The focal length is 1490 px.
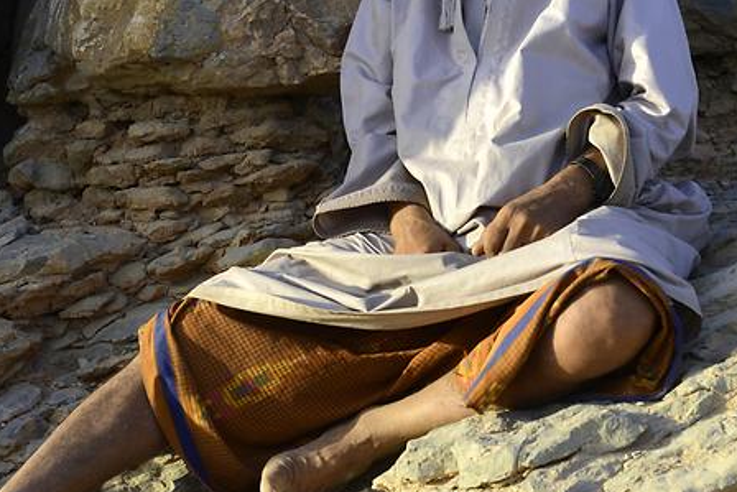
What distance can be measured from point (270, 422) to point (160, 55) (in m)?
1.09

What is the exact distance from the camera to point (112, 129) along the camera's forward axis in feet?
12.8

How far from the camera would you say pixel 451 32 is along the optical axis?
133 inches

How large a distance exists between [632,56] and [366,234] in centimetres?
71

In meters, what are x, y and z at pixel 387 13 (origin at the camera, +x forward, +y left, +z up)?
(3.46, -0.04, 0.54)

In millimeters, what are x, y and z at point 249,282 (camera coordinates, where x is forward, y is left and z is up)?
(3069, 245, -74)

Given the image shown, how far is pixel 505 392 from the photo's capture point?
2.84 m

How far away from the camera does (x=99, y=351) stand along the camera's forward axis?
3609 millimetres

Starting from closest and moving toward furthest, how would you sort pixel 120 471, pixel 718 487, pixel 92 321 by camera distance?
1. pixel 718 487
2. pixel 120 471
3. pixel 92 321

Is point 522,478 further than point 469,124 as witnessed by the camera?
No

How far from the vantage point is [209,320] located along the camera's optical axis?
3.09 m

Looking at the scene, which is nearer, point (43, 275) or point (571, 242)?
point (571, 242)

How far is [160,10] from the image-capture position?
3.67 meters

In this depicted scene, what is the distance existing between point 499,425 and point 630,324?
314mm

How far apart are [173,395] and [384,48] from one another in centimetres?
98

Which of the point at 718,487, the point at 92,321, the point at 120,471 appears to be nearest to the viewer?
the point at 718,487

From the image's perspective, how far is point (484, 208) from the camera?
3.21m

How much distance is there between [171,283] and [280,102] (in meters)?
0.55

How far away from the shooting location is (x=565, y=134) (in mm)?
3194

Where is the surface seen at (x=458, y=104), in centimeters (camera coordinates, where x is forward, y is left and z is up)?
(331, -20, 32)

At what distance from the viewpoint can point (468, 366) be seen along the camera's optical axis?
2907mm

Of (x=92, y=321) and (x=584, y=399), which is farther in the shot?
(x=92, y=321)

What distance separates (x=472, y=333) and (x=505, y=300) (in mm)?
127
